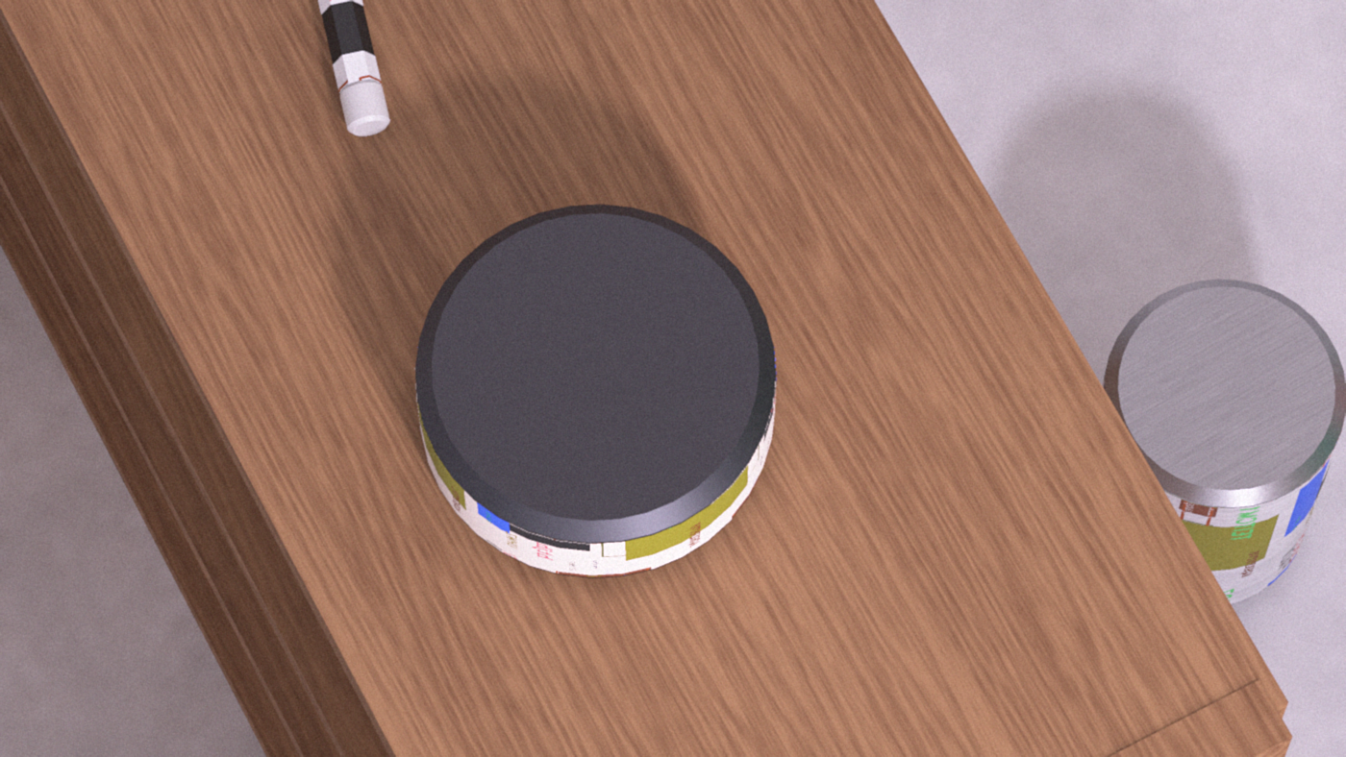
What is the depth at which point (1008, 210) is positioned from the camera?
176.4 cm

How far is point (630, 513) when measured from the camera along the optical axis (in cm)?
124.3

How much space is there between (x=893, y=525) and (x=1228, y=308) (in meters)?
0.378

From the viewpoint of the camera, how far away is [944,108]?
1777mm

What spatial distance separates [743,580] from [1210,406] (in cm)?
38.0

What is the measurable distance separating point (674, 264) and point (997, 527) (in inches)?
3.96

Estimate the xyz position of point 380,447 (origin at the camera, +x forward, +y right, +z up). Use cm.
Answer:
(128.6, -7.0, -1.7)

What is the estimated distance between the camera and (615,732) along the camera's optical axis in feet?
4.139

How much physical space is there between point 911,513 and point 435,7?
176 millimetres

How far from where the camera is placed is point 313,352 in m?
1.295

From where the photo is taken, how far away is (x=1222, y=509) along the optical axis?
63.73 inches

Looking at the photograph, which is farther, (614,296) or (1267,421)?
(1267,421)

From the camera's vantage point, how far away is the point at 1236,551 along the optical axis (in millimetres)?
1659

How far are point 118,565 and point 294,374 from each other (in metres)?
0.442

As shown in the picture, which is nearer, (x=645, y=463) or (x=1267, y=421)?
(x=645, y=463)

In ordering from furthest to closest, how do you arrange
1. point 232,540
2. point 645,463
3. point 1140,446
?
point 1140,446, point 232,540, point 645,463

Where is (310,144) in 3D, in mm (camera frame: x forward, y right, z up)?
(1313, -89, 57)

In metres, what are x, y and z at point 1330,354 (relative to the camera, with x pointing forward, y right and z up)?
(1.630, 0.200, 0.007)

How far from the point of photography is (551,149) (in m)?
1.313

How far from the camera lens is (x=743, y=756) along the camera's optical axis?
1.260m

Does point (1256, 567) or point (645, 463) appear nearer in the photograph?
point (645, 463)

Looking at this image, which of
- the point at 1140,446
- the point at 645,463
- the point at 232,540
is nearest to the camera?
the point at 645,463

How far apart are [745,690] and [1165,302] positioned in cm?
40.5
